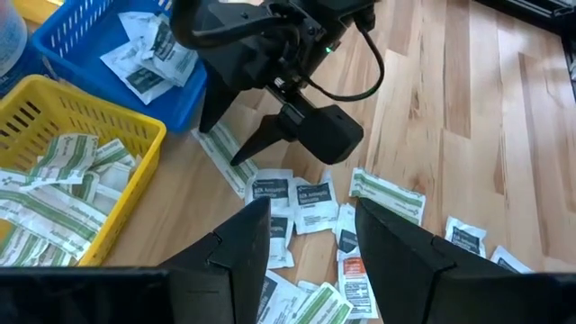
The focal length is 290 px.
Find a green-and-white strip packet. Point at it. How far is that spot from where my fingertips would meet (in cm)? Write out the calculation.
Where the fingertips would meet: pixel (317, 215), depth ≈ 11.0 cm
Green-and-white strip packet: pixel (405, 202), depth ≈ 31.1 cm
Ahead = object depth - fingertip depth = 31.1 - 11.0 = 20.1 cm
Right of the fingertips ≈ 11.3 cm
Down from the fingertips ≈ 2.1 cm
Straight-line distance = √(ahead² + right² + down²) = √(20.1² + 11.3² + 2.1²) = 23.2 cm
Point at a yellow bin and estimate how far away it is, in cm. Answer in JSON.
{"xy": [47, 109], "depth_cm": 24.0}
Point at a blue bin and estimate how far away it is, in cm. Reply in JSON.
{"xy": [81, 32], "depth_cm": 27.3}
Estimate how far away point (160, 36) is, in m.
0.298
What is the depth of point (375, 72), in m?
0.382
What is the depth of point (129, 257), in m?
0.235
